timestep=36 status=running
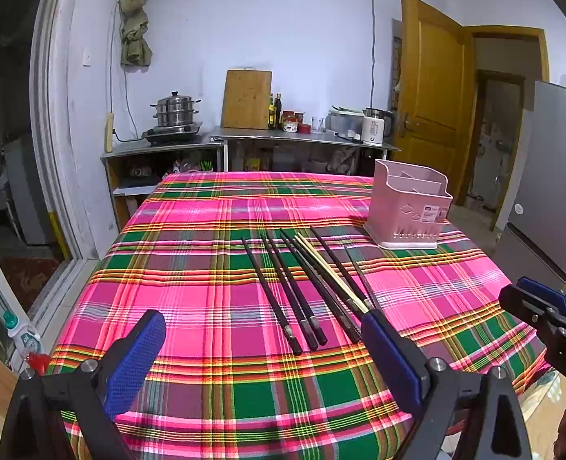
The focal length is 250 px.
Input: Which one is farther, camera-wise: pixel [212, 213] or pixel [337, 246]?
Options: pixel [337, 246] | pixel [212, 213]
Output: pixel [212, 213]
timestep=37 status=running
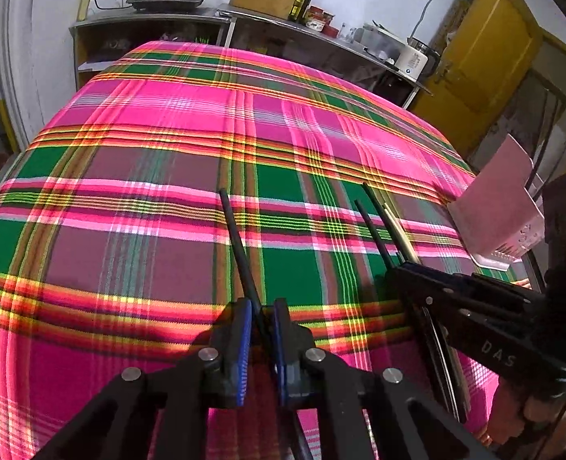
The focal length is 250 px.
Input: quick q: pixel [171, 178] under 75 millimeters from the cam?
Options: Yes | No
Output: No
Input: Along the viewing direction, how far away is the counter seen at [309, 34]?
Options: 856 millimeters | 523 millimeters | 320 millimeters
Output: 856 millimeters
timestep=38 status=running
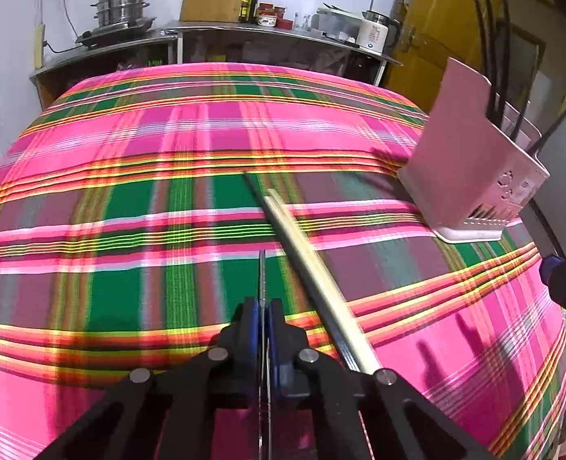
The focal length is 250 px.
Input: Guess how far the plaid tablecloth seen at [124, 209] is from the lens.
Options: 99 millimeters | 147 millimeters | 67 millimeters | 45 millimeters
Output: 147 millimeters
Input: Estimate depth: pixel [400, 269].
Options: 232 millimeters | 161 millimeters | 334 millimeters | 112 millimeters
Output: 161 millimeters
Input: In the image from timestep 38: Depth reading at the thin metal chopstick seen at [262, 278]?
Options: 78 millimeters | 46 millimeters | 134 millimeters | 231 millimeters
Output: 134 millimeters
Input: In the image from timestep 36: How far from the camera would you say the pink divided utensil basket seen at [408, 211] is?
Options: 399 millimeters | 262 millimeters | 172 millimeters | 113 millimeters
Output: 399 millimeters
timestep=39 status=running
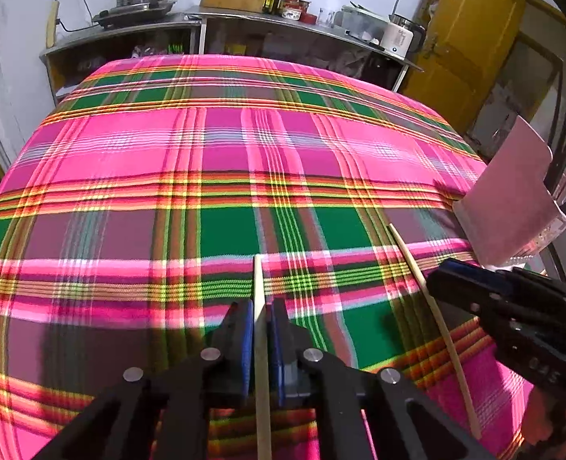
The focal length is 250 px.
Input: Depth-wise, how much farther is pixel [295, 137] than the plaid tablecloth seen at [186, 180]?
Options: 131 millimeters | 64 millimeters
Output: 64 millimeters
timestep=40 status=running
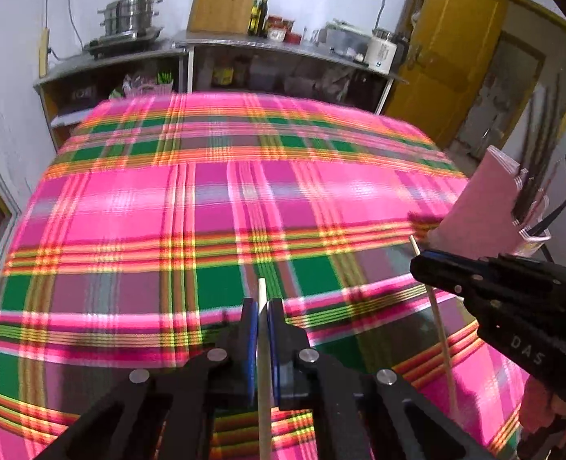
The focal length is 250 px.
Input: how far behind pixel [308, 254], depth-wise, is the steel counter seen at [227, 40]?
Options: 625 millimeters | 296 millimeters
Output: 625 millimeters
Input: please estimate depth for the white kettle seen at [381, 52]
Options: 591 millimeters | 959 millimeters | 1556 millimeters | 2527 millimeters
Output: 959 millimeters
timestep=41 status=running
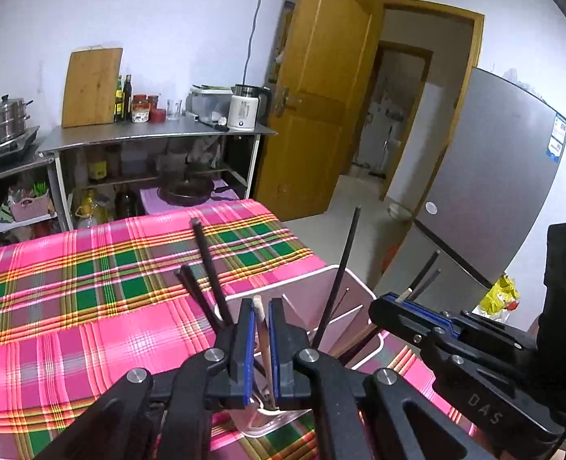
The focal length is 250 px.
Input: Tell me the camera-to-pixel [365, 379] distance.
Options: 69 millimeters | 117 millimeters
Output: 69 millimeters
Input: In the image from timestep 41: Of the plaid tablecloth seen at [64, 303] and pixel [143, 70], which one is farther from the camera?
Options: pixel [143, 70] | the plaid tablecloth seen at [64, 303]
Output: pixel [143, 70]
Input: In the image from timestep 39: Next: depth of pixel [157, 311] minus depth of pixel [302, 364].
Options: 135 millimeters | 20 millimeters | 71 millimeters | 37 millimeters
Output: 37 millimeters
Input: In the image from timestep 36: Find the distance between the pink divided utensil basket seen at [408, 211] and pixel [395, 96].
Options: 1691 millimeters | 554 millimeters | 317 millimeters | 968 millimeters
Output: 1691 millimeters
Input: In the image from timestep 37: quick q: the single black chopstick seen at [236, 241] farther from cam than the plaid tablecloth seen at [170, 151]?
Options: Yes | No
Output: No
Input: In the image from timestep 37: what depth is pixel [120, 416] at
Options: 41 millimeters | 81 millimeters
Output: 41 millimeters
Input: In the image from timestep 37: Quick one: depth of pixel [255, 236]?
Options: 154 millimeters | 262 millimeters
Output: 154 millimeters
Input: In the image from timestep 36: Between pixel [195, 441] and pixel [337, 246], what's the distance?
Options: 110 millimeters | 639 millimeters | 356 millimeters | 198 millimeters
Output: 356 millimeters
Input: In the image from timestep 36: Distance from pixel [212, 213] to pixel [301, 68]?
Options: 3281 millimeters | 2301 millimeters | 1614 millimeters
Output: 1614 millimeters
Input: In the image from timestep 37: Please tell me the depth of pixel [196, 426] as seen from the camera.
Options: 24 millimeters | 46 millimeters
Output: 46 millimeters
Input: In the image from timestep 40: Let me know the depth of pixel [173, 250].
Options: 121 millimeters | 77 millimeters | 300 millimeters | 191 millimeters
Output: 191 millimeters
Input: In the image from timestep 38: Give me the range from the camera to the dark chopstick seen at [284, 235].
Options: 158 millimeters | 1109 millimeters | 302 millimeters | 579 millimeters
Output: 158 millimeters
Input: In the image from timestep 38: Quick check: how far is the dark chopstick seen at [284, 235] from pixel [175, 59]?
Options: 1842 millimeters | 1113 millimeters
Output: 1113 millimeters
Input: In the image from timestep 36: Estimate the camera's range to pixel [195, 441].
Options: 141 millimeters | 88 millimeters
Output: 141 millimeters
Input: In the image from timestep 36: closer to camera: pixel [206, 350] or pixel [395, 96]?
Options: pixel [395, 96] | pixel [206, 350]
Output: pixel [206, 350]
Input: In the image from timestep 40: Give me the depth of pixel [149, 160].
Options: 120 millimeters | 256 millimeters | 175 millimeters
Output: 256 millimeters
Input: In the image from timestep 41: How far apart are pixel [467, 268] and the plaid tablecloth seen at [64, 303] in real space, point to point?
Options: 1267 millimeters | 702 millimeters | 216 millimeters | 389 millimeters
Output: 1267 millimeters
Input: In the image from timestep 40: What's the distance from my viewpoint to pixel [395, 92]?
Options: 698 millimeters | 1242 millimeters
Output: 1242 millimeters
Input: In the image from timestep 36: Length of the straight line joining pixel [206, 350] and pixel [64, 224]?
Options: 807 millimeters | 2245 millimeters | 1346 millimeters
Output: 1346 millimeters
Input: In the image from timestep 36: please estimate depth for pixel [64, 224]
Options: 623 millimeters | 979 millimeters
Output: 979 millimeters
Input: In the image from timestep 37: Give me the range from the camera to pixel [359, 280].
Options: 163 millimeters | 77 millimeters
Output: 163 millimeters
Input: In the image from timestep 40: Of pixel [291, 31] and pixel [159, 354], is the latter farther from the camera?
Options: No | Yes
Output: No
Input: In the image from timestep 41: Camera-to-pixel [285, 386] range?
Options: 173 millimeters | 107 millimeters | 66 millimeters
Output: 66 millimeters
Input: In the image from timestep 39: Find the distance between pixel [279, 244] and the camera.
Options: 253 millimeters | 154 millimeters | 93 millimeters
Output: 154 millimeters
